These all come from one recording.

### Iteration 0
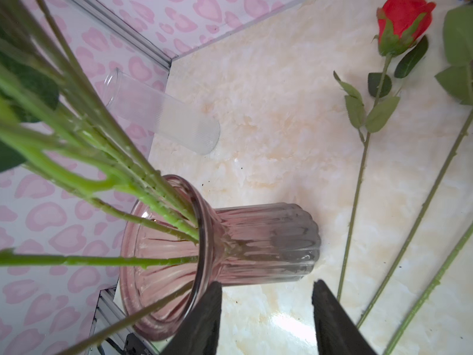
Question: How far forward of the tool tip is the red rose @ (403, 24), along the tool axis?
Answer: roughly 22.8 cm

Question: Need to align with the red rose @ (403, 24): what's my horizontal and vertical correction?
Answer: 17.1 cm to the right and 13.5 cm up


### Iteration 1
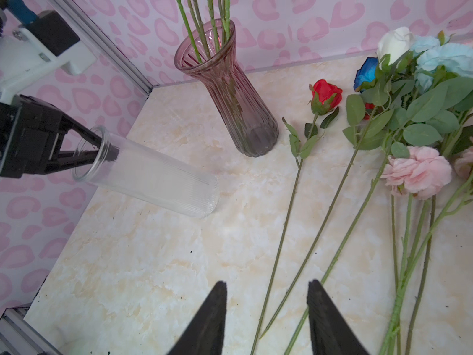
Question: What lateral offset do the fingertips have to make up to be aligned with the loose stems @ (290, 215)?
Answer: 4.8 cm to the right


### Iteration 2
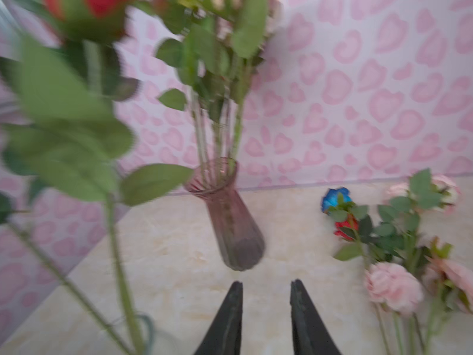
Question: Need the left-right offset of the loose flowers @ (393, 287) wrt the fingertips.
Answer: 18.8 cm to the right

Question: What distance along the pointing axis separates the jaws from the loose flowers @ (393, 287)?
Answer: roughly 12.6 cm

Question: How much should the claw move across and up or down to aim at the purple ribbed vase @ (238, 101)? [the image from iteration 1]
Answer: 3.9 cm to the left and 4.7 cm up

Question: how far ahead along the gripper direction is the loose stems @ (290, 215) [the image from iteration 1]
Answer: roughly 22.6 cm

